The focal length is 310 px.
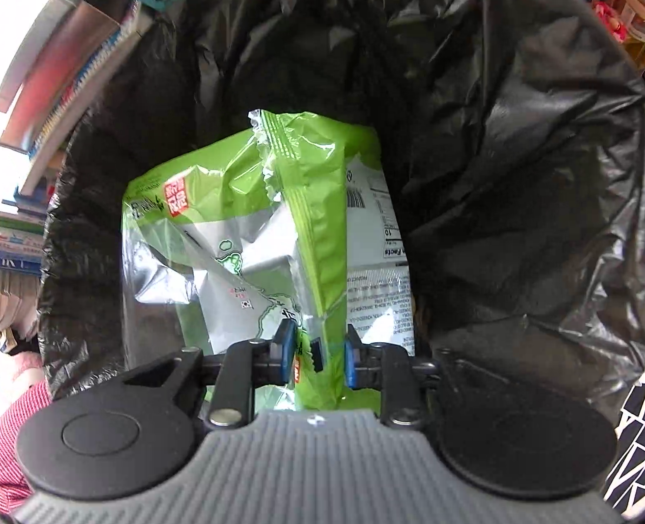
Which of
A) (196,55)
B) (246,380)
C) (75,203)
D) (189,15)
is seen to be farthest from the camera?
(75,203)

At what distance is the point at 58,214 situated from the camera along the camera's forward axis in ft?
0.450

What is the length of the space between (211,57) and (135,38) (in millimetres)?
66

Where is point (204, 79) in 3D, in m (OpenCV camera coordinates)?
(-0.063, -0.097, 0.135)

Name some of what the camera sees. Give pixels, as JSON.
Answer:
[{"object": "black trash bag", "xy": [507, 164]}, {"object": "snack wrapper", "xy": [254, 239]}]

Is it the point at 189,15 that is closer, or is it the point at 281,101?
the point at 189,15

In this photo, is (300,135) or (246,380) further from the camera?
(300,135)

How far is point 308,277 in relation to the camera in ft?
0.344

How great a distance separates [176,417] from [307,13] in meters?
0.153

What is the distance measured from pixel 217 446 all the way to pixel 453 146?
0.450ft

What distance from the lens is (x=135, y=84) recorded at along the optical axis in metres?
0.125

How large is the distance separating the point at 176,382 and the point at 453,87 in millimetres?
137

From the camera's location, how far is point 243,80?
0.443 feet

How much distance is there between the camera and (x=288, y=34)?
114 millimetres

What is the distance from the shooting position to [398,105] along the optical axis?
0.135m

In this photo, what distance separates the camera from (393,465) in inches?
1.77

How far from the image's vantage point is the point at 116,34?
0.402 ft

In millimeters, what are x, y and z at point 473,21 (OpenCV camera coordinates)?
(51, -80, 70)
